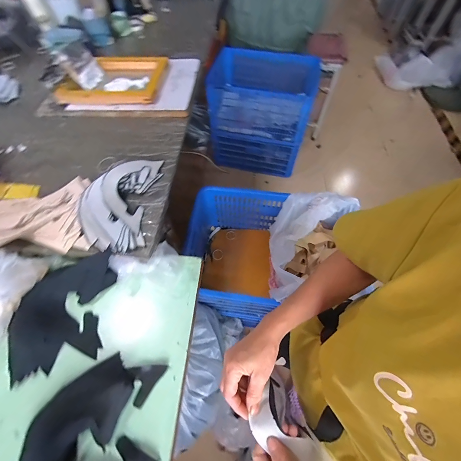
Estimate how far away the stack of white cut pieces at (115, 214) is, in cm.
63.4
